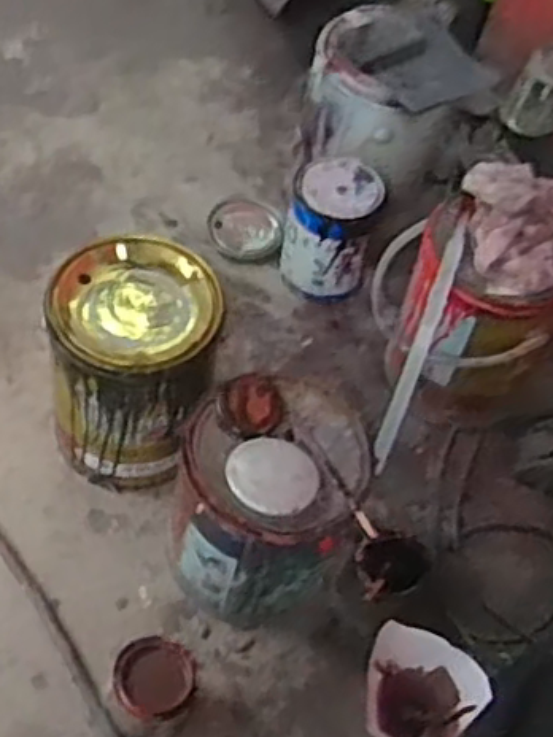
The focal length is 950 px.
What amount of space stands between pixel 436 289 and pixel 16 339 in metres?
0.454

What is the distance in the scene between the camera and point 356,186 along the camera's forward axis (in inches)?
43.82

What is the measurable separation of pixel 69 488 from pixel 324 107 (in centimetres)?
52.0

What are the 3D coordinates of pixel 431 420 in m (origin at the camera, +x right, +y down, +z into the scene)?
(0.170, 0.060, 1.077)

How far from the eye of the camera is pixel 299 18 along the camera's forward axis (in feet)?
4.668

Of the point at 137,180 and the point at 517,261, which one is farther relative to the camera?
the point at 137,180

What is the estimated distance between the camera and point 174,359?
2.721 ft

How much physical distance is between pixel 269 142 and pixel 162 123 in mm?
155

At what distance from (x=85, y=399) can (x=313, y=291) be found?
372 mm

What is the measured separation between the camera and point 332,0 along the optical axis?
139.8cm

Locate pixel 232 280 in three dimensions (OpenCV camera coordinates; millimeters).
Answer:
(-55, -105, 1182)

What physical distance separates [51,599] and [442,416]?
47.5 centimetres

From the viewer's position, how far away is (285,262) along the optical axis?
45.81 inches

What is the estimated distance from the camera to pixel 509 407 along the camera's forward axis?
1.086 m

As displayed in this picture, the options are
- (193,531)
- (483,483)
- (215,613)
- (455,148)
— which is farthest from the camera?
(455,148)

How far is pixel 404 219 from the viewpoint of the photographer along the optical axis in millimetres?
1248

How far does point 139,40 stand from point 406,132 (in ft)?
1.838

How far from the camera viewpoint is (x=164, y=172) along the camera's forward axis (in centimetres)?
128.0

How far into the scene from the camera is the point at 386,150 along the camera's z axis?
1117 millimetres

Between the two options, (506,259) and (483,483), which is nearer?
(506,259)

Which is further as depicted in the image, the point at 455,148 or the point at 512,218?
the point at 455,148

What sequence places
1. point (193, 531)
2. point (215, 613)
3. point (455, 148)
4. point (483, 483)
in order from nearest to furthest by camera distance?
point (193, 531) < point (215, 613) < point (483, 483) < point (455, 148)

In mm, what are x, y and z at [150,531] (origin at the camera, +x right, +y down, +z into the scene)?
(-129, 166, 951)
